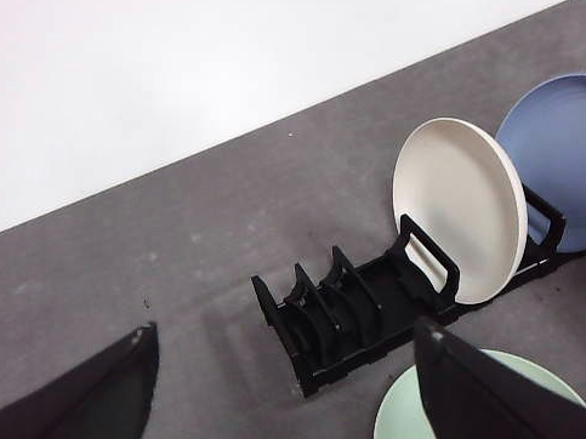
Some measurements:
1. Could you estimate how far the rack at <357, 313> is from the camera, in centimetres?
Around 61.4 centimetres
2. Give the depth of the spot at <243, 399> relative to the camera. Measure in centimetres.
Around 59.3 centimetres
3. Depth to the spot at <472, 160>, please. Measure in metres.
Around 0.577 metres
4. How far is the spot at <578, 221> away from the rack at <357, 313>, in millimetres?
Around 263 millimetres
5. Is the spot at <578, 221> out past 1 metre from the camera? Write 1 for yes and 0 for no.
0
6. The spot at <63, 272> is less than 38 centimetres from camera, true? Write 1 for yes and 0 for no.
0
